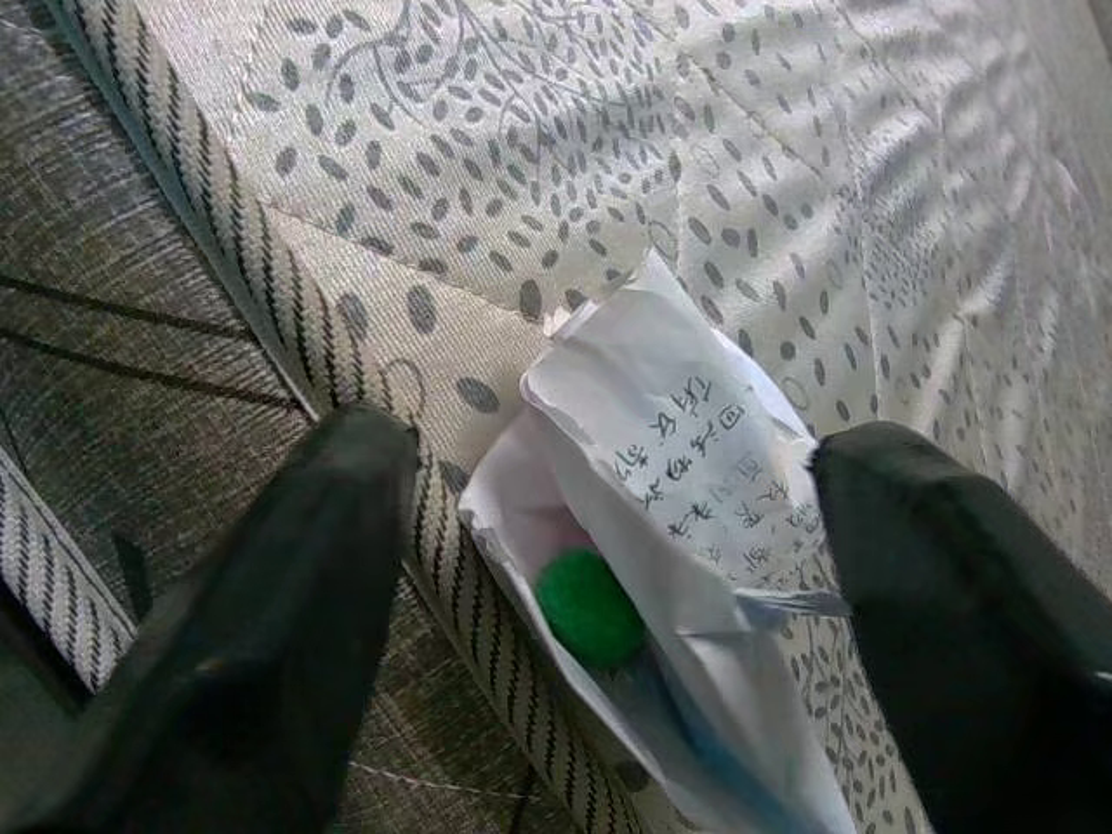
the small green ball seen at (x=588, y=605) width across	1.2cm
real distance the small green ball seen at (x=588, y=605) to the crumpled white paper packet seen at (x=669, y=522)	1.7cm
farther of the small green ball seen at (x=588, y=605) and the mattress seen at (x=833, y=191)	The mattress
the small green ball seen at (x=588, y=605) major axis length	1.8cm
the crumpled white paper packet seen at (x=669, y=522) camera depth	10.3cm
